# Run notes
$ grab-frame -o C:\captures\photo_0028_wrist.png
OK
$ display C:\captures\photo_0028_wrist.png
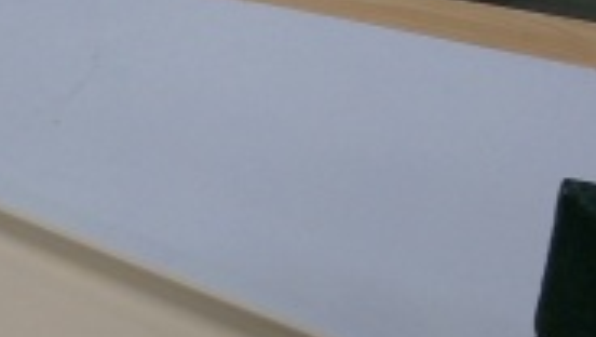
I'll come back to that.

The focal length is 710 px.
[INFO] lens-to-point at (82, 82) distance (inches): 14.3
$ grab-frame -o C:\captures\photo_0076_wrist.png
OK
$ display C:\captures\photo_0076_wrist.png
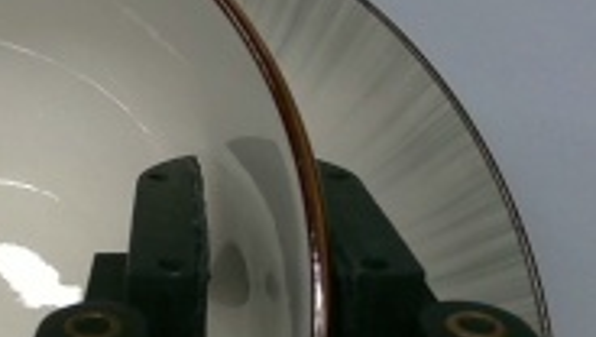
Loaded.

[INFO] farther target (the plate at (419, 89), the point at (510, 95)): point at (510, 95)
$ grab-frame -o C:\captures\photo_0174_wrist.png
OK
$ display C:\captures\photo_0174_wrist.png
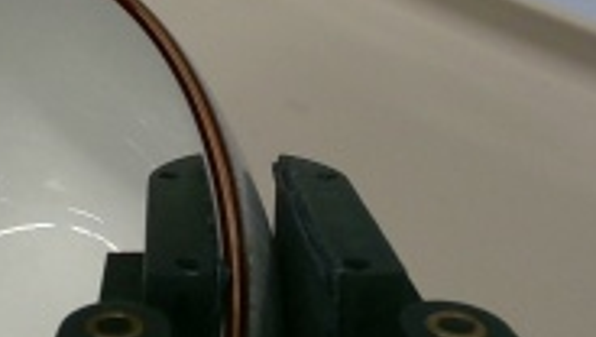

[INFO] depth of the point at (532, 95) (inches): 7.2
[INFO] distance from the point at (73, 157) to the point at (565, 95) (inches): 4.6
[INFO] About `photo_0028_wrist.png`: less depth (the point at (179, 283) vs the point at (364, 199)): point at (179, 283)
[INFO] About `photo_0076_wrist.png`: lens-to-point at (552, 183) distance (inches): 6.0
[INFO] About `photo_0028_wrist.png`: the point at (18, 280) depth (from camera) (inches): 9.9
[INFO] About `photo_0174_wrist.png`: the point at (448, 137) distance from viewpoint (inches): 7.1
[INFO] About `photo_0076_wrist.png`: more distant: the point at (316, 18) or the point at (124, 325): point at (316, 18)
